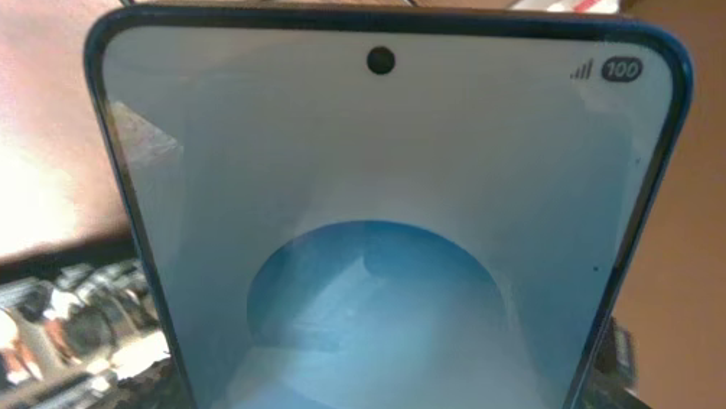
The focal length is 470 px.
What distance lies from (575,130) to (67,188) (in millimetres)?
355

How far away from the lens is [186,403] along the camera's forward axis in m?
0.09

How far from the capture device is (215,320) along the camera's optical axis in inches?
3.15

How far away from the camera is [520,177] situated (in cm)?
6.2

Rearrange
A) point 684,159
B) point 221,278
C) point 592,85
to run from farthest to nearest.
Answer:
point 684,159, point 221,278, point 592,85

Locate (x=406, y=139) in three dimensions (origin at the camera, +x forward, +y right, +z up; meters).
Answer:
(0.062, 0.006, 0.008)

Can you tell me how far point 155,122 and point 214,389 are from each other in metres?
0.05

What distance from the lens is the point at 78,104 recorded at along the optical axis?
254 mm

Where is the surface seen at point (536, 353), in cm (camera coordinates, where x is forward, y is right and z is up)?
(7.7, 2.9, -2.5)

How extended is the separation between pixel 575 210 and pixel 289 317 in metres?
0.05

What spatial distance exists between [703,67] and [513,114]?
85.6 centimetres

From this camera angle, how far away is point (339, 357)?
8.2 centimetres

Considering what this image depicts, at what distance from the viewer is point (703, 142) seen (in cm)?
71.5

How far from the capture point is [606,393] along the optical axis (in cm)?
7.6

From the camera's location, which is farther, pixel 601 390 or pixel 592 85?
pixel 601 390

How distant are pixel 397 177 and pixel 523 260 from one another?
2.3cm

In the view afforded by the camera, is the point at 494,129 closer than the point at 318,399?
Yes

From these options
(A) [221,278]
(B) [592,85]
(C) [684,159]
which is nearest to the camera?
(B) [592,85]

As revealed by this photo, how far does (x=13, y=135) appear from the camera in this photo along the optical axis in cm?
24.9

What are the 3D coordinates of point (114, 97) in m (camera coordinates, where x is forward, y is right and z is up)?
(0.063, -0.032, 0.014)

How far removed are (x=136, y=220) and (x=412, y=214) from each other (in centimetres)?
4.1

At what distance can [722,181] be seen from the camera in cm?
70.6

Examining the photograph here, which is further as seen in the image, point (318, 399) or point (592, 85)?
point (318, 399)
